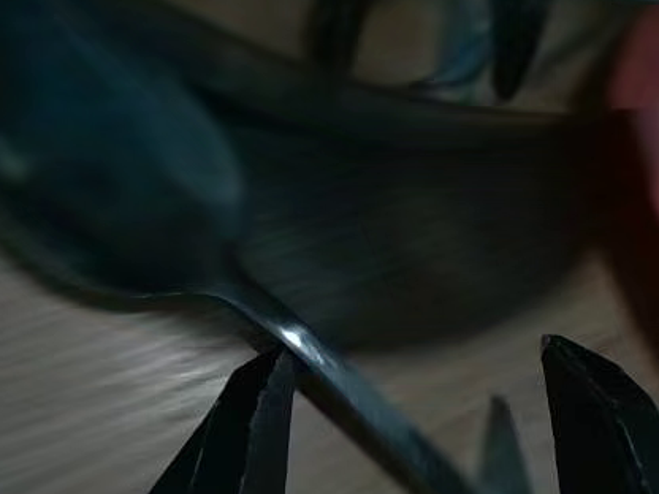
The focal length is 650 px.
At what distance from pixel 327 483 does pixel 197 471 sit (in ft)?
0.113

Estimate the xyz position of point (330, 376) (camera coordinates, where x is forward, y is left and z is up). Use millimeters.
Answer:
(106, 0, -21)

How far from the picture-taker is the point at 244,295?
107 mm

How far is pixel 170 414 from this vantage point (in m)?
0.101

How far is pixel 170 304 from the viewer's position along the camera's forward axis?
0.353ft

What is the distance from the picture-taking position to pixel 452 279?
0.124 meters

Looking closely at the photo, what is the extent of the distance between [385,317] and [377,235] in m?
0.016

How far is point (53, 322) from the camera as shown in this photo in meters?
0.104

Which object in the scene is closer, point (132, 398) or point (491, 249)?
point (132, 398)

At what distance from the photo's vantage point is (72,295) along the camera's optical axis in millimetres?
106

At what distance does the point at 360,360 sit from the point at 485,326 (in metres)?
0.026

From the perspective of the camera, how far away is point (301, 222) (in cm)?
12.0

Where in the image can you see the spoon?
(91,174)

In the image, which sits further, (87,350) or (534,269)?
(534,269)

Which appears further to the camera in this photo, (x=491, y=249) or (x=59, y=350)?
(x=491, y=249)

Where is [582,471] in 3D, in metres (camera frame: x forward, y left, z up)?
(0.085, -0.034, -0.030)

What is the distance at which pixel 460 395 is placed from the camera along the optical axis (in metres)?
0.114

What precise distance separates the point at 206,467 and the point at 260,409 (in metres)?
0.012
